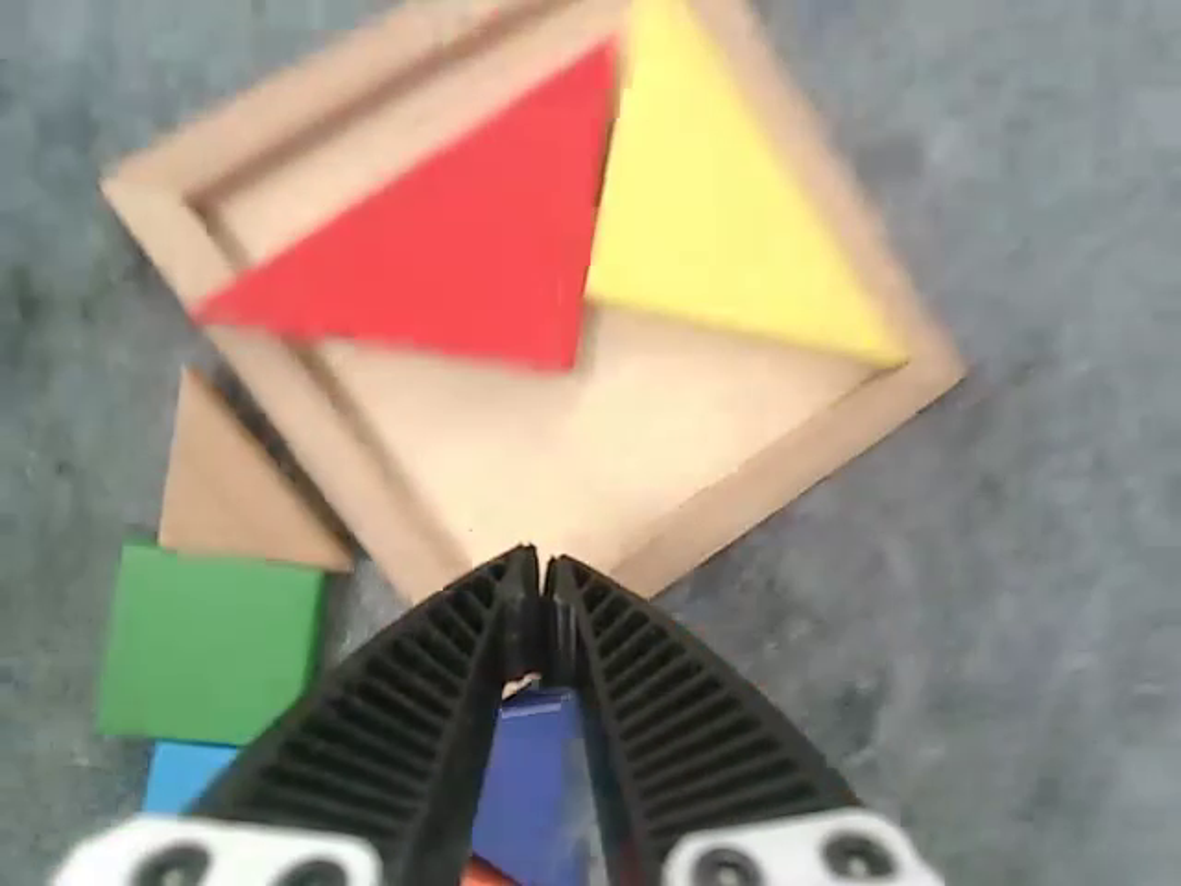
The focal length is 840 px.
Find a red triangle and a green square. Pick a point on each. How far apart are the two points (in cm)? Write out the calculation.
Red triangle: pixel (465, 257), depth ≈ 16.2 cm
Green square: pixel (211, 645), depth ≈ 15.9 cm
Gap across the image ≈ 8.8 cm
Depth gap = 16.2 - 15.9 = 0.3 cm
Total distance = √(gap across the image² + depth gap²) = √(8.8² + 0.3²) = 8.8 cm
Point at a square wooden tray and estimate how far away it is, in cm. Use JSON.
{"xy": [633, 462], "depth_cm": 17.5}
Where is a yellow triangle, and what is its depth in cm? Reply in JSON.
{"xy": [711, 235], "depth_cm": 16.7}
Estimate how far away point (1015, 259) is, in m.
0.19
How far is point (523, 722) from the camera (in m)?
0.17
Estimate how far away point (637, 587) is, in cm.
17.2
